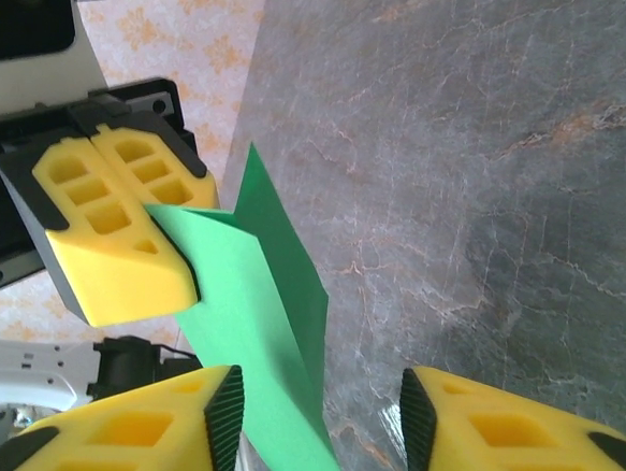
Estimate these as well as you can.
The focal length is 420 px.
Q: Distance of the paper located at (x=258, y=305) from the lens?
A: Roughly 9.6 cm.
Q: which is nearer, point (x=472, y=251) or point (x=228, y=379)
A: Point (x=228, y=379).
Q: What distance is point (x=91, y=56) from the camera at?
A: Roughly 15.5 cm.
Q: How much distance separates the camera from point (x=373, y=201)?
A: Roughly 25.6 cm.
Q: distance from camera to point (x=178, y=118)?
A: Roughly 18.9 cm.
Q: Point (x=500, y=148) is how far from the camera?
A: Roughly 17.0 cm.
